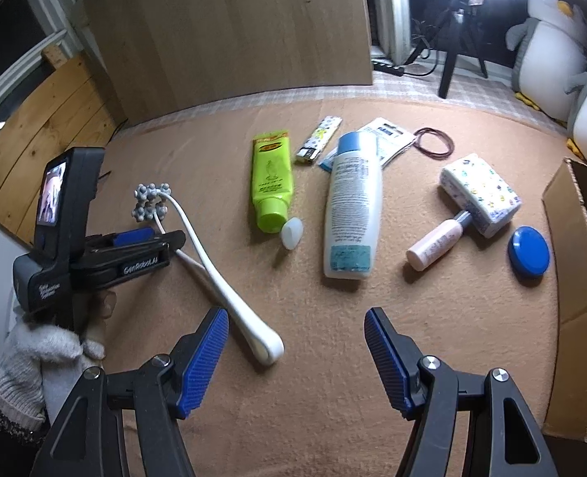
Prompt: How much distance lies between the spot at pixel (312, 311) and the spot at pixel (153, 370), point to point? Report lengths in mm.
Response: 142

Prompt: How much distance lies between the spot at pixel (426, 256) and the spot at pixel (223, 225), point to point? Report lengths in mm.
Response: 194

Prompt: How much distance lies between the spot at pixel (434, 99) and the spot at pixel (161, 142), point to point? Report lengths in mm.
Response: 459

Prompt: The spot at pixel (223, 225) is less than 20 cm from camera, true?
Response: No.

